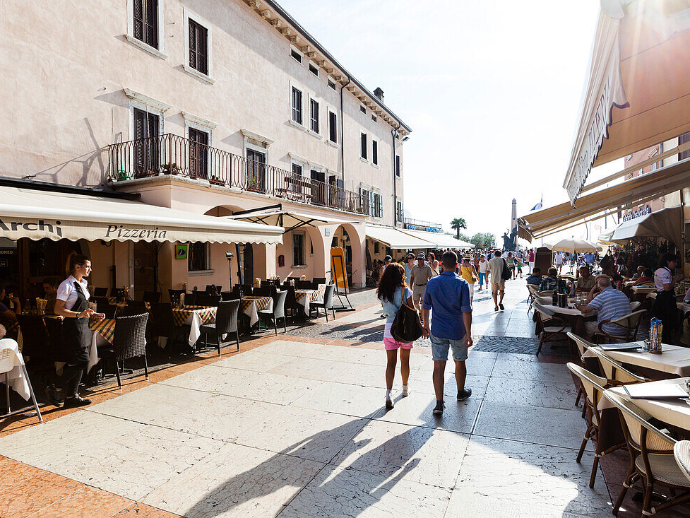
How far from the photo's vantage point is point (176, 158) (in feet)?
38.7

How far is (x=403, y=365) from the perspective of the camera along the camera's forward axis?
16.9 ft

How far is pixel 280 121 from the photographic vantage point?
54.6ft

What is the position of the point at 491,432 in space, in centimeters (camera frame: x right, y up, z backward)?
(149, -177, -417)

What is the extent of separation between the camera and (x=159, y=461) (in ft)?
12.0

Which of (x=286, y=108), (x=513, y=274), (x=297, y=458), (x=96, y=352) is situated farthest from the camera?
(x=513, y=274)

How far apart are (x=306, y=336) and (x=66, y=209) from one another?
534cm

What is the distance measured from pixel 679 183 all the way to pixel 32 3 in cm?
1471

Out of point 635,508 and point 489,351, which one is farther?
point 489,351

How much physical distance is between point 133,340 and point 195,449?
2.59 m

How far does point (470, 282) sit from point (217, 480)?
11.8 metres

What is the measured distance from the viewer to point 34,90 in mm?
8879

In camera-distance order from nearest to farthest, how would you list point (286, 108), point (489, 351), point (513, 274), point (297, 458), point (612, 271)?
point (297, 458) < point (489, 351) < point (612, 271) < point (286, 108) < point (513, 274)

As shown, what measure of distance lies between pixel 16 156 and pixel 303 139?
448 inches

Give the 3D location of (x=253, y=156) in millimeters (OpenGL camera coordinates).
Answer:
(-3440, 3856, -15225)

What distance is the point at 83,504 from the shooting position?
3.02m

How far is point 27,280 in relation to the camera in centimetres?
931

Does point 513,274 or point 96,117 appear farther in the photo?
point 513,274

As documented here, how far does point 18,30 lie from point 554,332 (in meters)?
12.4

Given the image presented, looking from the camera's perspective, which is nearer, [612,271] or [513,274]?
[612,271]

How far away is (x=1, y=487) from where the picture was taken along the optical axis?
3271 mm

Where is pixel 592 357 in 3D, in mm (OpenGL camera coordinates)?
(2509, -1005, -4152)

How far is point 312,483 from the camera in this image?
328cm
